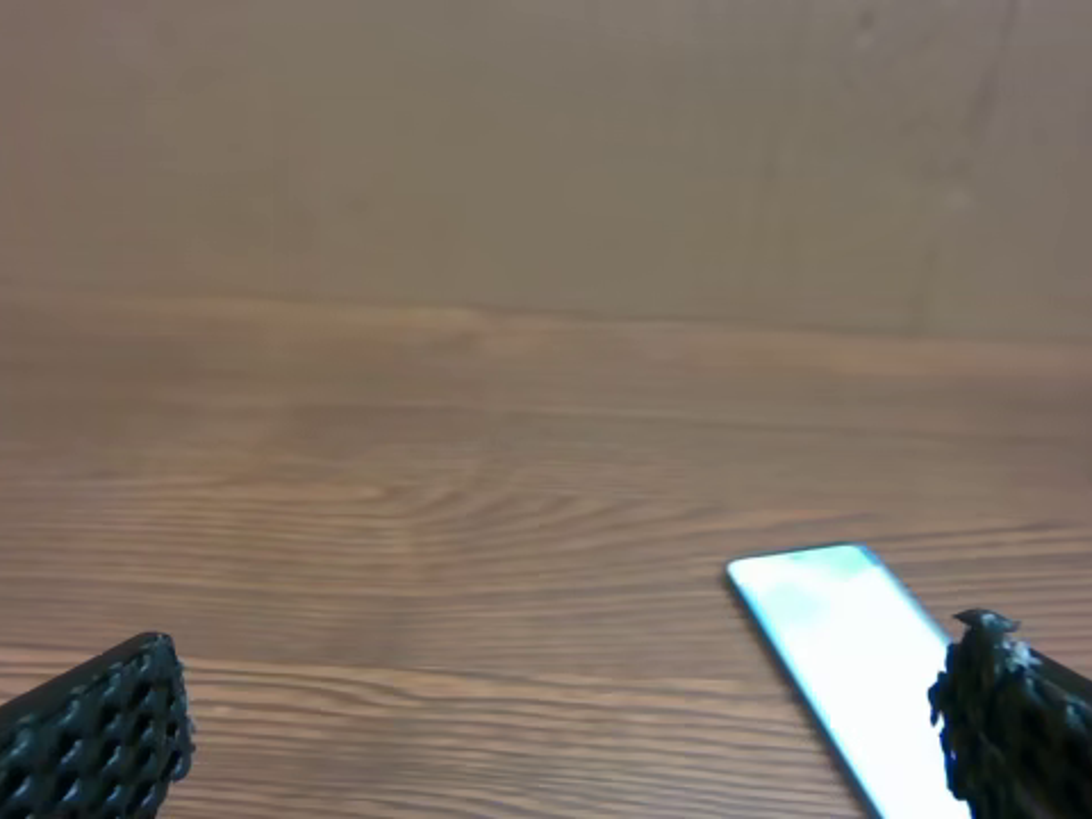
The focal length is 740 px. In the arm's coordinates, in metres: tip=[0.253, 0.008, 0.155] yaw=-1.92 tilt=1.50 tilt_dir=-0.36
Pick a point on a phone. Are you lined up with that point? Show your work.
Phone: at (861, 644)
Going straight down, the gripper lands: below the image
Offset right in the image ≈ 0.145 m
Offset up in the image ≈ 0.153 m
Image right, in the arm's axes = (cos(yaw), sin(yaw)) = (cos(-1.92), sin(-1.92)) = (-0.342, -0.940)
Image up, in the arm's axes = (-sin(yaw), cos(yaw)) = (0.940, -0.342)
Move = offset right × image right + offset up × image up = 0.145 × (-0.342, -0.940) + 0.153 × (0.940, -0.342) = (0.094, -0.189) m
Target = tip + move = (0.253, 0.008) + (0.094, -0.189) = (0.347, -0.181) m
Distance to move = √(0.094² + (-0.189)²) = 0.211 m
Lined up (within 0.02 m)? 0.211 ≥ 0.02, so no
